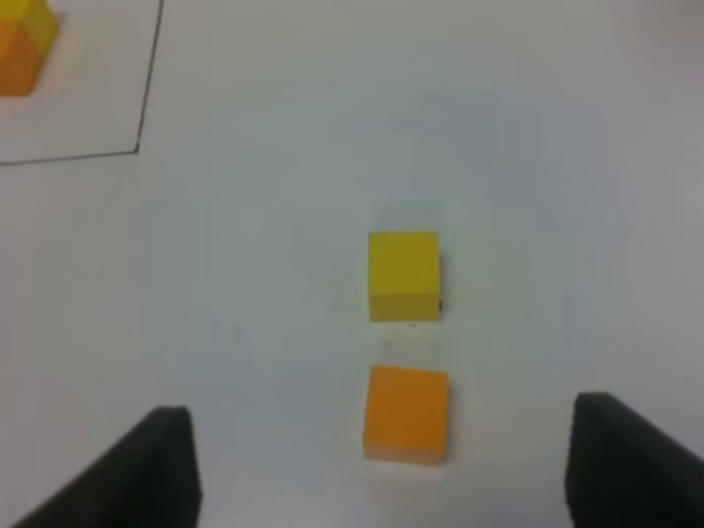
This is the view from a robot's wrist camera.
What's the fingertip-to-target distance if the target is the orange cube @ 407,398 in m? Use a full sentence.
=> The orange cube @ 407,398 lies roughly 0.22 meters from the fingertips.
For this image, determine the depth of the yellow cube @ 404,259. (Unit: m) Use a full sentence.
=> The depth of the yellow cube @ 404,259 is 0.37 meters.
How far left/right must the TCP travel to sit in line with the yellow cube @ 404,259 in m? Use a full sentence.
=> For the fingers to line up with the yellow cube @ 404,259, the hand should shift 0.03 meters to the right.
